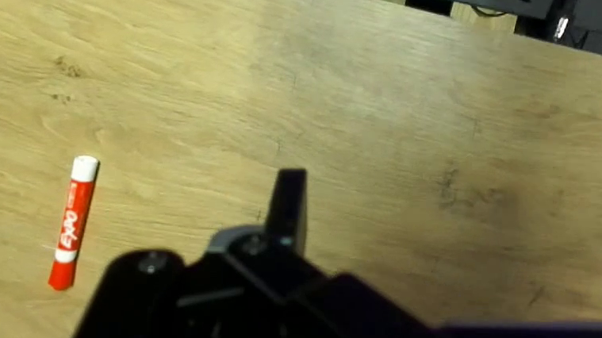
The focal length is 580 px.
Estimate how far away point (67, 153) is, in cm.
50.2
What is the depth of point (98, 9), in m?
0.482
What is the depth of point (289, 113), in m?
0.481
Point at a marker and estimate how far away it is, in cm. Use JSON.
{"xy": [73, 220], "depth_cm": 50.8}
